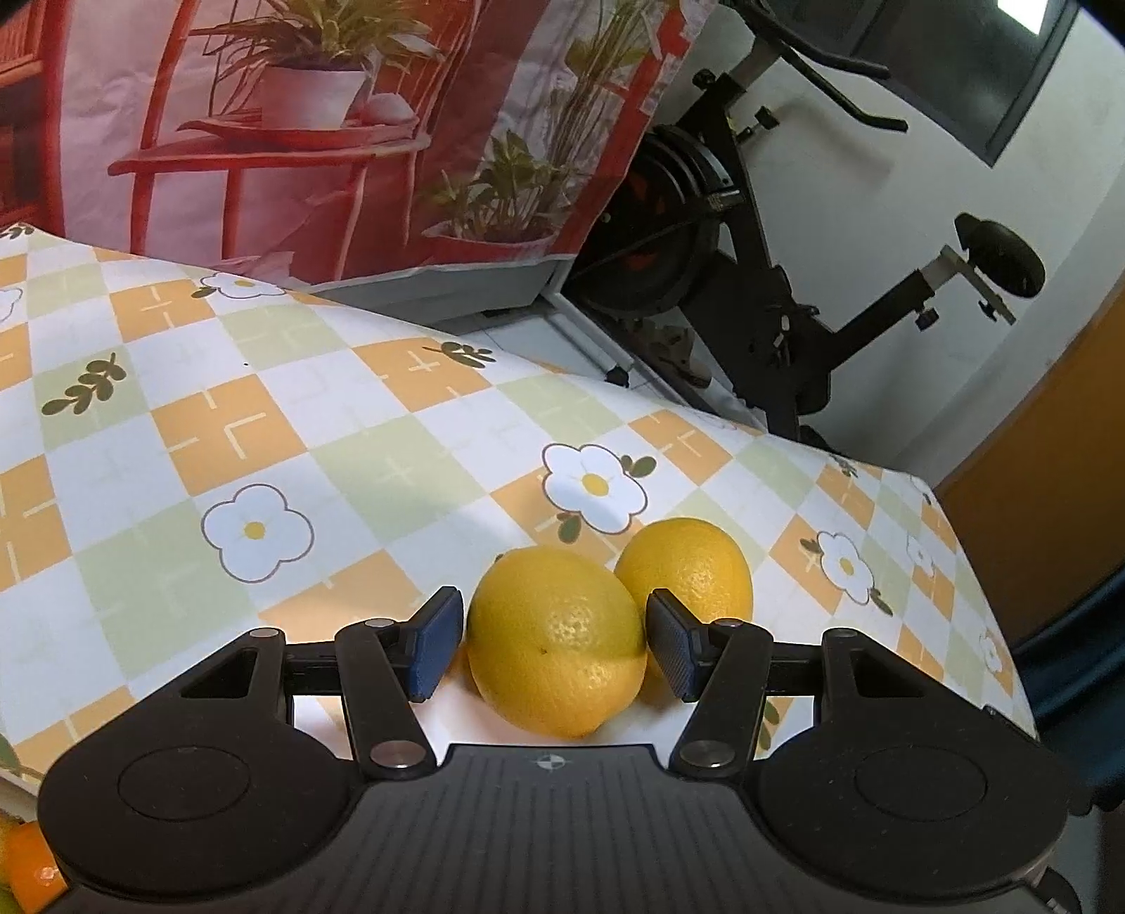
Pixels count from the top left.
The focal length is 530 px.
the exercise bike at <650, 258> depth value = 1.149 m
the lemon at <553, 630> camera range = 0.133 m
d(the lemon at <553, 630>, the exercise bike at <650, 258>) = 1.176 m
